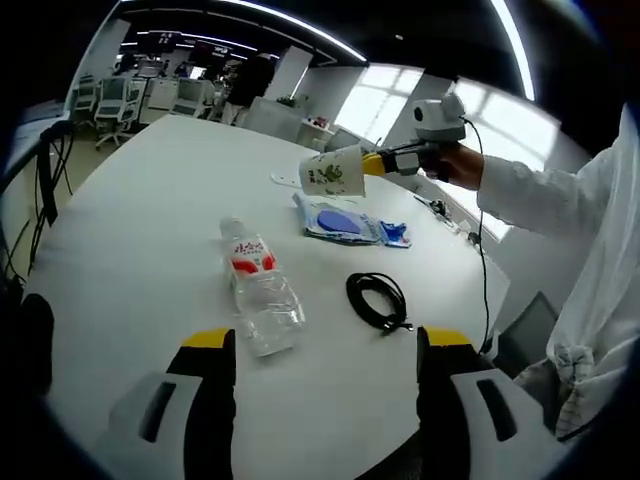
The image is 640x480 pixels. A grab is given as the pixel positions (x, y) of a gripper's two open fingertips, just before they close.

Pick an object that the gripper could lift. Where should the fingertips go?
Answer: [[384, 304], [410, 314]]

